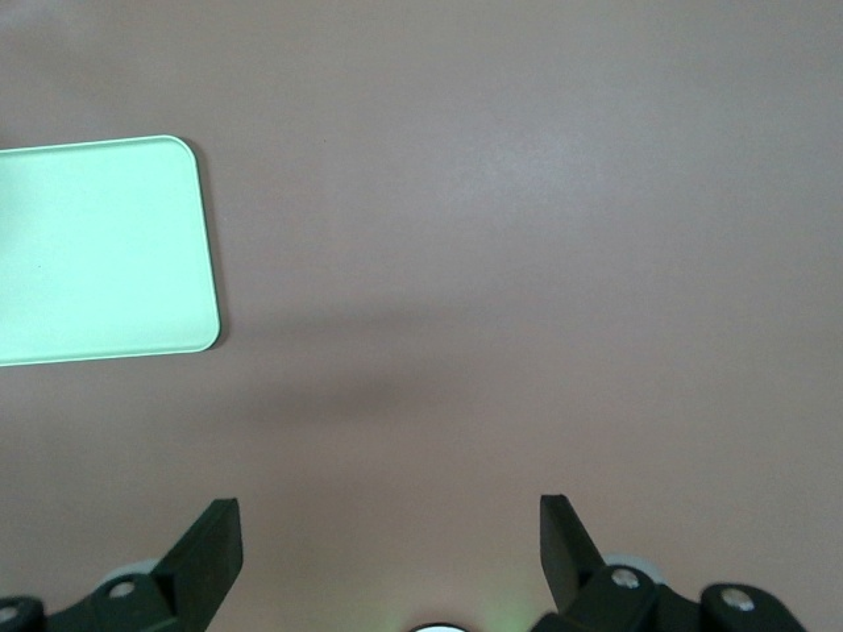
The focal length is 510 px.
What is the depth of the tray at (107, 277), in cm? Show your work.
Actual size ~ 26.7 cm
Opposite edges: (95, 143), (110, 357)
Size in the image = sqrt((110 - 95)**2 + (357 - 143)**2) = 215 px
Depth = focal length * actual size / size in the image = 510 * 26.7 / 215 = 63.3 cm
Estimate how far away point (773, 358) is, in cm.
62.5
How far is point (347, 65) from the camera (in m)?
0.589
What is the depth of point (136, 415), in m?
0.676
